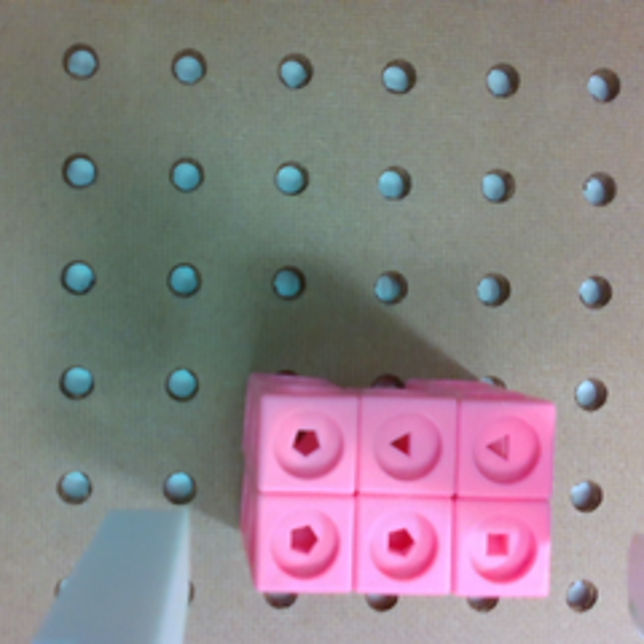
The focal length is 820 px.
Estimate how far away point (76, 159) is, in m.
0.20
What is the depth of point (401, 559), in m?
0.17
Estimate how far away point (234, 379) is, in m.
0.20
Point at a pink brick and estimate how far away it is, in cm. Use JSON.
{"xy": [401, 532], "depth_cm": 16.9}
